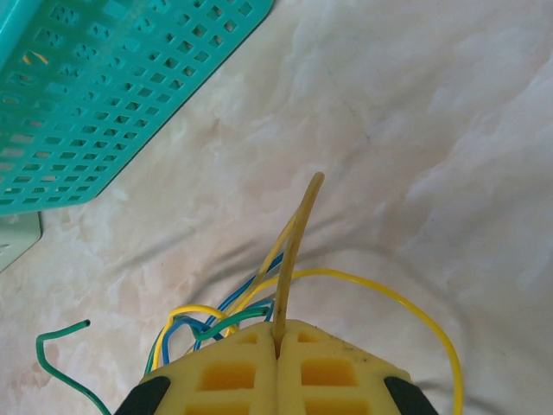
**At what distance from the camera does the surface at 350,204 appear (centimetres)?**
14.6 centimetres

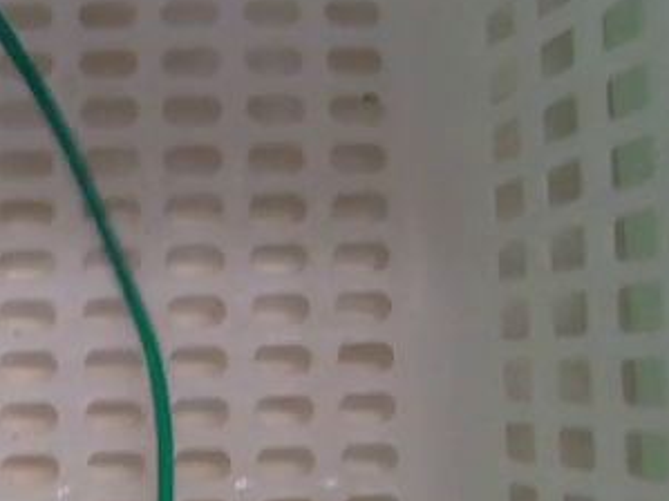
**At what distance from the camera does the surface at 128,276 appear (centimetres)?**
16.2 centimetres

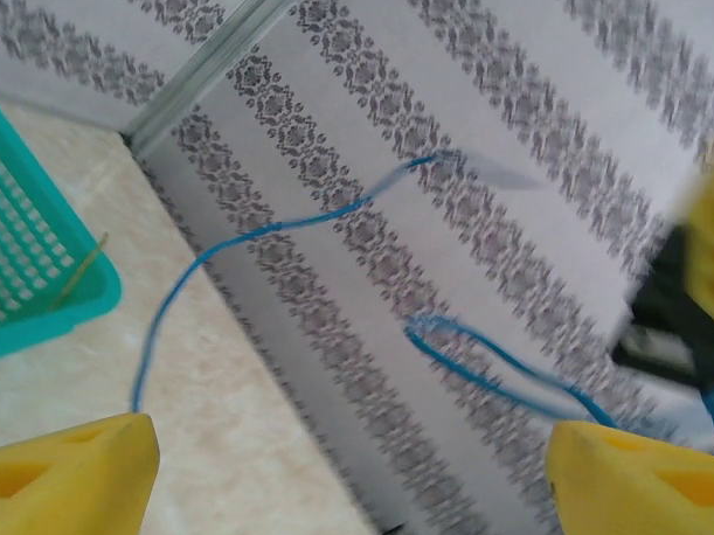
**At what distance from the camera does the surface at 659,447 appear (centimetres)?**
7.8 centimetres

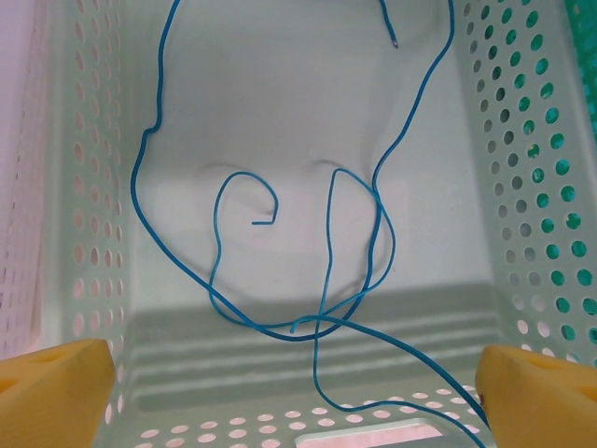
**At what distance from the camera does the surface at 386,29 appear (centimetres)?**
26.7 centimetres

